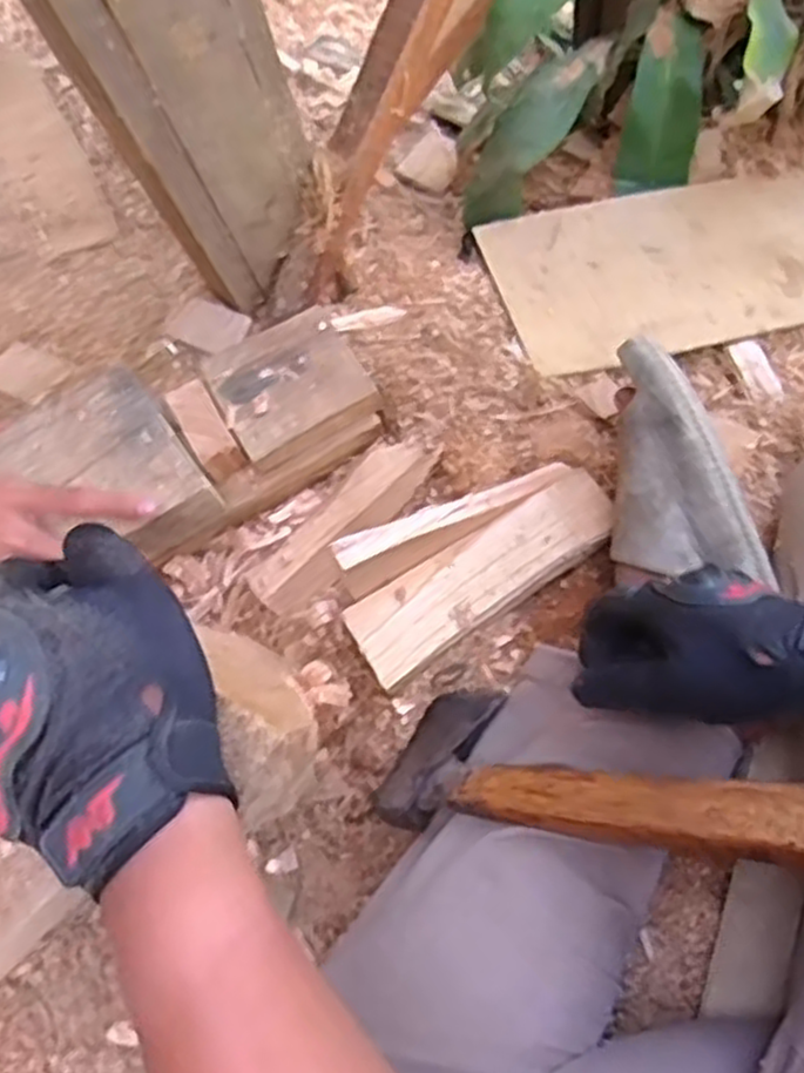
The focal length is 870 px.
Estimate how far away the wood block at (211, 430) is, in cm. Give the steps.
Opposite edges: (179, 386), (231, 475)
Real size ≈ 7.4 cm
Size in pixels = √((231 − 179)² + (475 − 386)²) = 103 px
Distance from the camera = focal length × real size ÷ size in pixels = 870 × 7.4 ÷ 103 = 62.5 cm
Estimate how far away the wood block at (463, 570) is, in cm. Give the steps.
Opposite edges: (362, 656), (610, 500)
Real size ≈ 22.0 cm
Size in pixels = √((610 − 362)² + (656 − 500)²) = 293 px
Distance from the camera = focal length × real size ÷ size in pixels = 870 × 22.0 ÷ 293 = 65.3 cm
